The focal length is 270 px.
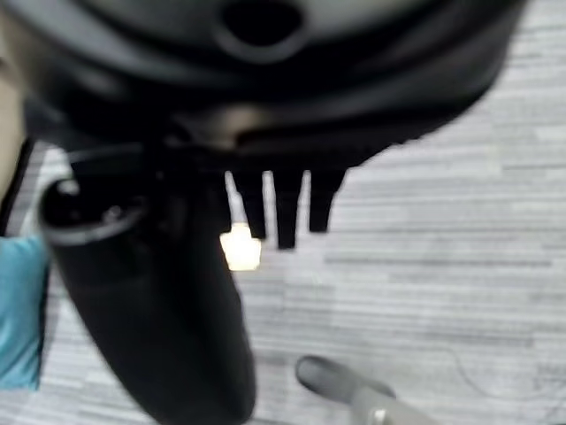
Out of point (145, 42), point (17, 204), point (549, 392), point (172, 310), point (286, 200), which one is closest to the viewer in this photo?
point (145, 42)

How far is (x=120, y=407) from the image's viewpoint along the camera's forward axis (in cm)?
64.1

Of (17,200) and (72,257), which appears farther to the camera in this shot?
(17,200)

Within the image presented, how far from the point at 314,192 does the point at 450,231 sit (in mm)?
606

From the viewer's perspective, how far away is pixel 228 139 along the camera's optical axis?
6.4 centimetres

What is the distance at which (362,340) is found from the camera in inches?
22.68

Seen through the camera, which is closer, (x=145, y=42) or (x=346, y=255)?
(x=145, y=42)

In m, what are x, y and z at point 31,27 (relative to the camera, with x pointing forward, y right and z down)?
(0.042, -0.041, -0.031)

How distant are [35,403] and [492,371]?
1106 mm

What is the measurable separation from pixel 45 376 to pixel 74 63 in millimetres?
1000

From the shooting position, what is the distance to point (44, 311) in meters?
0.732

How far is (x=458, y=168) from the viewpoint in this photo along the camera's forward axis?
63.1 cm

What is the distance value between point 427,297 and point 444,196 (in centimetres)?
23.6

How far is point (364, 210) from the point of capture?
65.5 cm

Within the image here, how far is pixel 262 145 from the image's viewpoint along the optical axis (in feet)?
0.218

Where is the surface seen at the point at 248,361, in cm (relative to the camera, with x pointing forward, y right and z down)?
(10.9, -1.4, 5.8)

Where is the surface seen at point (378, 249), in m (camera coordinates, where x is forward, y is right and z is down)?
(0.621, 0.224, 0.065)

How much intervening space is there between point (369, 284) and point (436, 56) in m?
0.603

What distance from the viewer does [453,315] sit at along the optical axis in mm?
553

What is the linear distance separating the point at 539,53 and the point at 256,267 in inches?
35.35

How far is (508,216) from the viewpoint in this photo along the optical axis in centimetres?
57.9

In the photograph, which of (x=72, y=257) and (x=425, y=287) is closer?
(x=72, y=257)

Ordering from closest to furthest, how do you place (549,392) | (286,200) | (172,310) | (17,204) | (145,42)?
(145,42)
(172,310)
(286,200)
(549,392)
(17,204)
